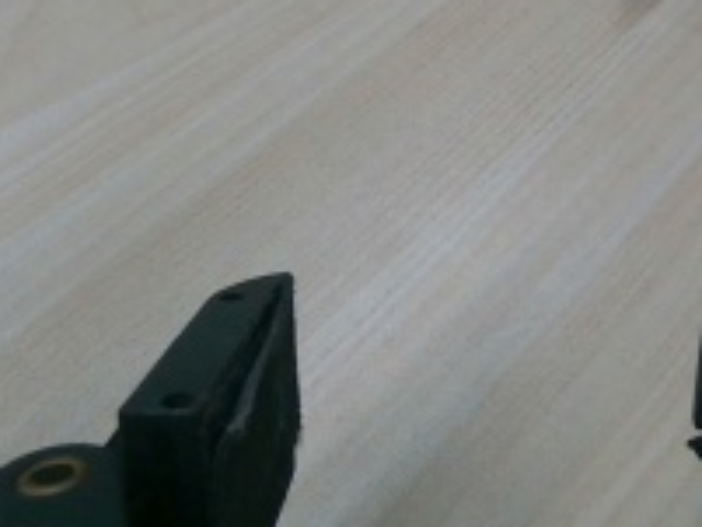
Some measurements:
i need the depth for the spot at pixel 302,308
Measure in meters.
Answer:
0.164
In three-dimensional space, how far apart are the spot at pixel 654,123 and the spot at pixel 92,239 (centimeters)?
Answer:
14.0
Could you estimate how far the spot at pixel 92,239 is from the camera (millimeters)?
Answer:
173
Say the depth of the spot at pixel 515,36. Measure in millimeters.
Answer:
204
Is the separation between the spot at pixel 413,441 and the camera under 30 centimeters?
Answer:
yep
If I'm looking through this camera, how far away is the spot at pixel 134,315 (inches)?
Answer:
6.5
